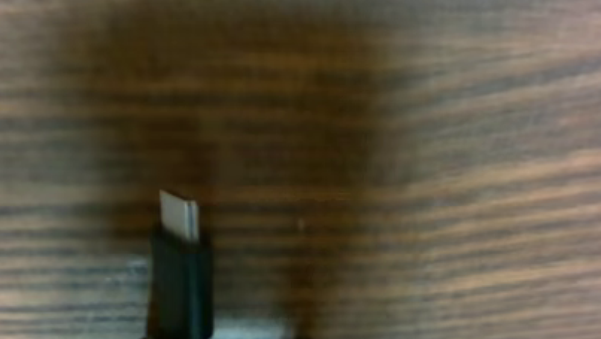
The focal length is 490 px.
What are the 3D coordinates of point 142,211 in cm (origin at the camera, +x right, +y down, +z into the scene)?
(-2.9, 0.8, 8.5)

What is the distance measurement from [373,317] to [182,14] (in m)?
0.067

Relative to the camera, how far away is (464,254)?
0.315ft

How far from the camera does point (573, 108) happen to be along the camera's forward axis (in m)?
0.090

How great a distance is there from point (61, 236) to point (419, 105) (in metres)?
0.069

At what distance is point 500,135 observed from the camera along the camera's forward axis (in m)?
0.090

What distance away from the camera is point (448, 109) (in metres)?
0.087

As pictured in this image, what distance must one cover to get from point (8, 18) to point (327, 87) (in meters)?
0.053

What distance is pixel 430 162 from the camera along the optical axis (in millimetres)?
90

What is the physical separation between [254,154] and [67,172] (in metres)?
0.033

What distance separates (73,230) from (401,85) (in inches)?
2.52

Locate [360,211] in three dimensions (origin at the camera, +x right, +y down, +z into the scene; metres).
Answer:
(0.011, 0.008, 0.091)

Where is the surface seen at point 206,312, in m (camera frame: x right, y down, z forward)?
(-0.018, 0.027, 0.089)

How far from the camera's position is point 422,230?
93 millimetres

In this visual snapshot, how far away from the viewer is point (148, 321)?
0.092 m

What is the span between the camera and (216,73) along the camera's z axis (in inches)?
3.15

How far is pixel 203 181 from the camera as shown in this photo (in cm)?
8.5
